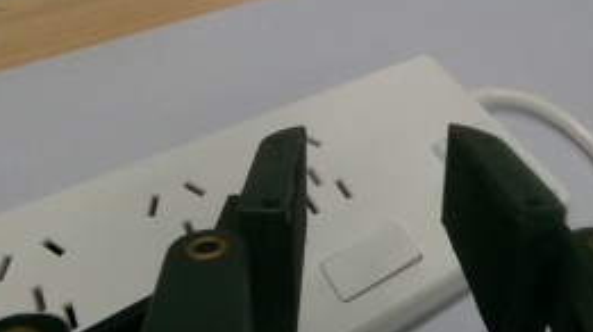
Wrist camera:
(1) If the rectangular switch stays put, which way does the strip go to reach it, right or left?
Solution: right
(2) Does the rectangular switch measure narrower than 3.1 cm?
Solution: Yep
